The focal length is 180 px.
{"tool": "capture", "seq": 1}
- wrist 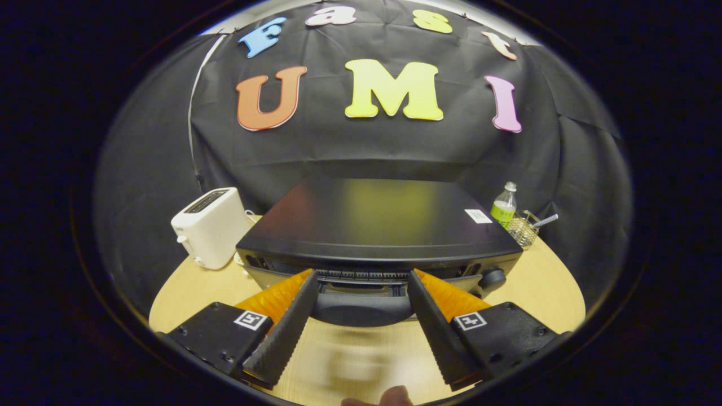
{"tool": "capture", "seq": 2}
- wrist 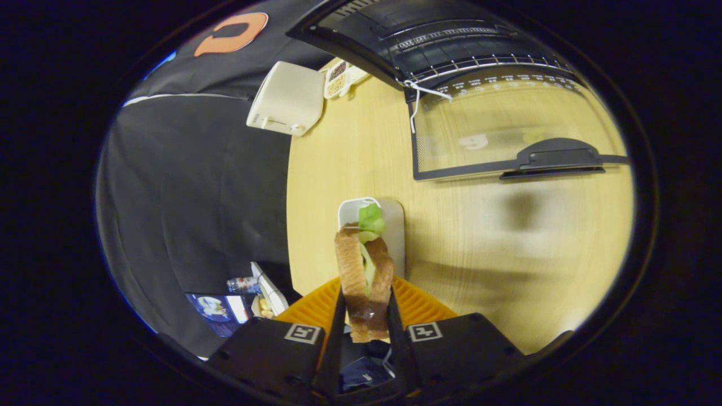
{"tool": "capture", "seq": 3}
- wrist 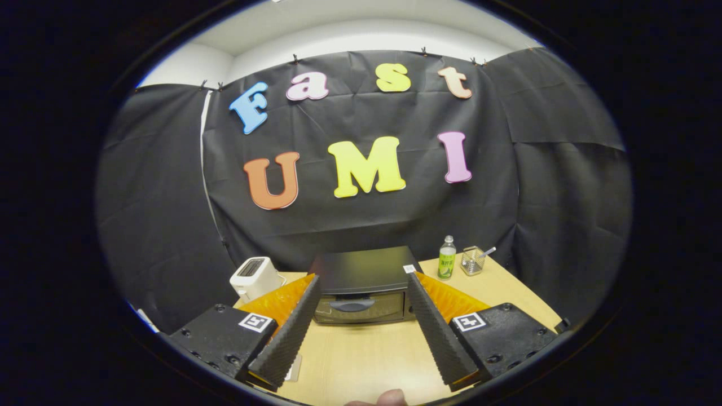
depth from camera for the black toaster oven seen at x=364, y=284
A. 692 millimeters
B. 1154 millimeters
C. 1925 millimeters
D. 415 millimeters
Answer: D.
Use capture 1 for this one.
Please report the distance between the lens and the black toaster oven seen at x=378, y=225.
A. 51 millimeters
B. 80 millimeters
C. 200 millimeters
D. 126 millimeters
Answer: C.
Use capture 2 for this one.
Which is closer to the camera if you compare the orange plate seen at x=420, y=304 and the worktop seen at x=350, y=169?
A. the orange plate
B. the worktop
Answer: A.
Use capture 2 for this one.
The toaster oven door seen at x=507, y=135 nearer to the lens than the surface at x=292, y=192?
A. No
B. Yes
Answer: B.
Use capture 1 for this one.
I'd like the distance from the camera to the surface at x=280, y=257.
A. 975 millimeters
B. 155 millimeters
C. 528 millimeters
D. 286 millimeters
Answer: B.
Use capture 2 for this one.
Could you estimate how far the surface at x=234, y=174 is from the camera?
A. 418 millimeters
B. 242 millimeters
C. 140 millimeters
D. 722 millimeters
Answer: D.
